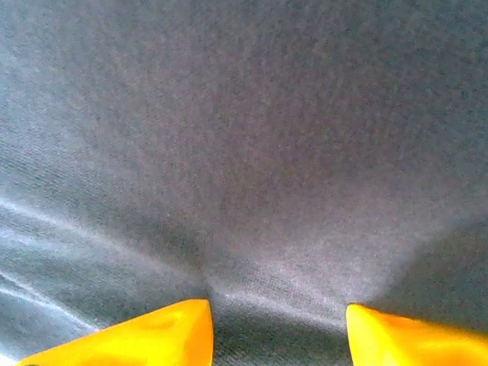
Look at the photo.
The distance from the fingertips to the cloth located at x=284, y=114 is 5 cm.
